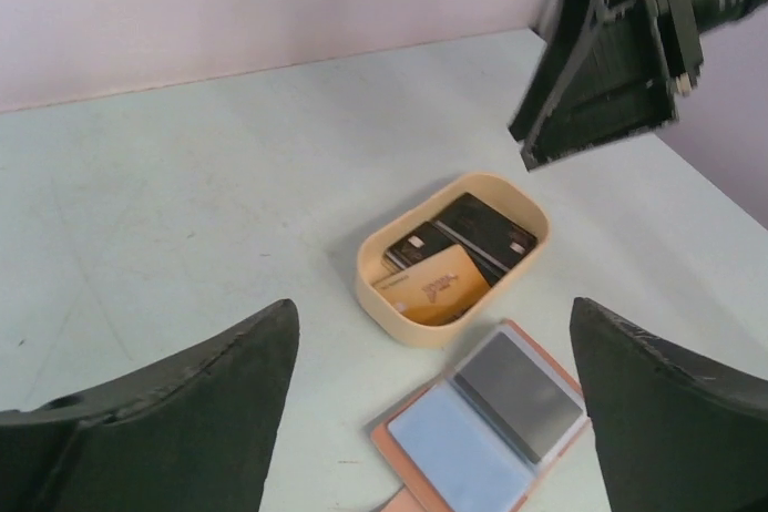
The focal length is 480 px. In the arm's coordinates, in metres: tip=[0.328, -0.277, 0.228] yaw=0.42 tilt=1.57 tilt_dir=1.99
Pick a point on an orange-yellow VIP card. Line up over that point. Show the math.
Orange-yellow VIP card: at (431, 290)
Spot straight below the gripper: (360, 486)
Gap right in the image: about 0.043 m
Gap up in the image: about 0.148 m
Image right, in the arm's axes = (cos(yaw), sin(yaw)) = (cos(0.42), sin(0.42)) = (0.913, 0.408)
Image up, in the arm's axes = (-sin(yaw), cos(yaw)) = (-0.408, 0.913)
Move = gap right * image right + gap up * image up = 0.043 * (0.913, 0.408) + 0.148 * (-0.408, 0.913) = (-0.021, 0.153) m
Goal = tip + move = (0.328, -0.277) + (-0.021, 0.153) = (0.307, -0.124) m
Length of the move = sqrt((-0.021)^2 + 0.153^2) = 0.154 m
Already lined up (within 0.02 m)? 0.154 >= 0.02, so no
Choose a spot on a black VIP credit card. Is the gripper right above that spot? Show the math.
Black VIP credit card: at (497, 239)
Spot straight below the gripper: (360, 486)
Gap right in the image: about 0.104 m
Gap up in the image: about 0.212 m
Image right, in the arm's axes = (cos(yaw), sin(yaw)) = (cos(0.42), sin(0.42)) = (0.913, 0.408)
Image up, in the arm's axes = (-sin(yaw), cos(yaw)) = (-0.408, 0.913)
Move = gap right * image right + gap up * image up = 0.104 * (0.913, 0.408) + 0.212 * (-0.408, 0.913) = (0.008, 0.236) m
Goal = tip + move = (0.328, -0.277) + (0.008, 0.236) = (0.336, -0.041) m
Length of the move = sqrt(0.008^2 + 0.236^2) = 0.236 m
Lined up (within 0.02 m)? 0.236 >= 0.02, so no
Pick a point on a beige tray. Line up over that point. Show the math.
Beige tray: at (487, 185)
Spot straight below the gripper: (360, 486)
Gap right in the image: about 0.094 m
Gap up in the image: about 0.267 m
Image right, in the arm's axes = (cos(yaw), sin(yaw)) = (cos(0.42), sin(0.42)) = (0.913, 0.408)
Image up, in the arm's axes = (-sin(yaw), cos(yaw)) = (-0.408, 0.913)
Move = gap right * image right + gap up * image up = 0.094 * (0.913, 0.408) + 0.267 * (-0.408, 0.913) = (-0.023, 0.282) m
Goal = tip + move = (0.328, -0.277) + (-0.023, 0.282) = (0.305, 0.005) m
Length of the move = sqrt((-0.023)^2 + 0.282^2) = 0.283 m
Already lined up (within 0.02 m)? 0.283 >= 0.02, so no
